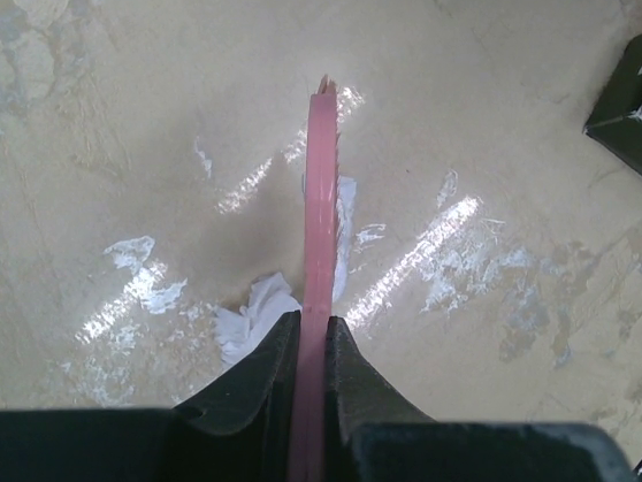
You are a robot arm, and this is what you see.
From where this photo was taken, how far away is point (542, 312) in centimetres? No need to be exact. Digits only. 38
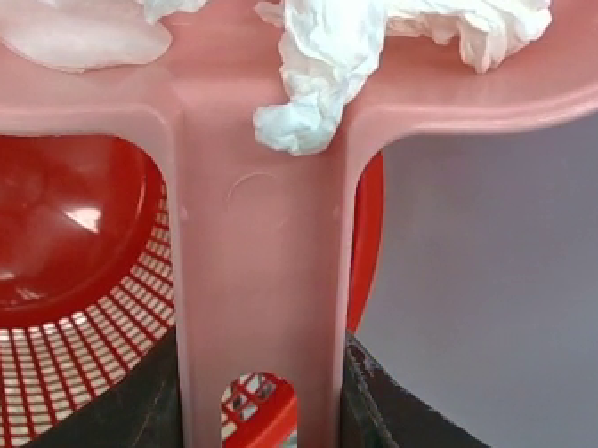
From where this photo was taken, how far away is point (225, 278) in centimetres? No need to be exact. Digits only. 11
